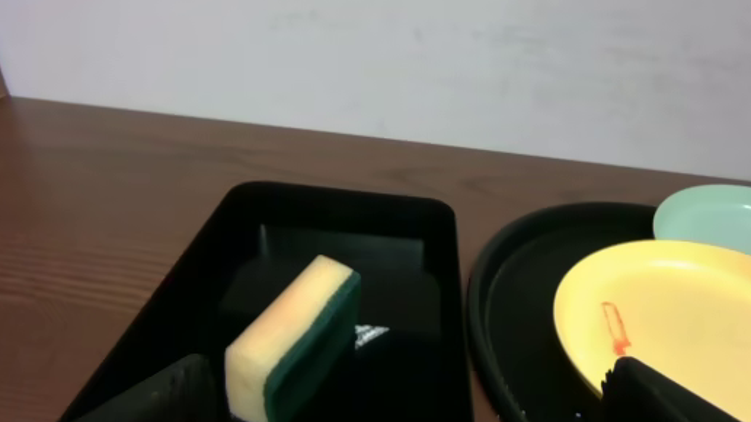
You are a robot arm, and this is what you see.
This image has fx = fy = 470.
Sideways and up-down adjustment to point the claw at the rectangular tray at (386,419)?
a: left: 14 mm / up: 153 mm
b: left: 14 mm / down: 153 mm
b: left: 14 mm / down: 153 mm
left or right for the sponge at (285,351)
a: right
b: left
b: left
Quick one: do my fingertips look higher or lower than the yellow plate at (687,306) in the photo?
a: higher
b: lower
b: lower
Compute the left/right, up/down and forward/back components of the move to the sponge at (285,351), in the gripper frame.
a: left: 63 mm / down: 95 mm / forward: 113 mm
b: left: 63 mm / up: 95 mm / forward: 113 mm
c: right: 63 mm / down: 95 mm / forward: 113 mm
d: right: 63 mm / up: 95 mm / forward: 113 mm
a: left: 63 mm / down: 95 mm / forward: 113 mm
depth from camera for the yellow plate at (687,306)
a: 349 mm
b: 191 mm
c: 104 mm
a: 349 mm
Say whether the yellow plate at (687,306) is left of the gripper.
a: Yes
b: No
b: No
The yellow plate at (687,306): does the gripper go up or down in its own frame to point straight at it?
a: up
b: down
b: down
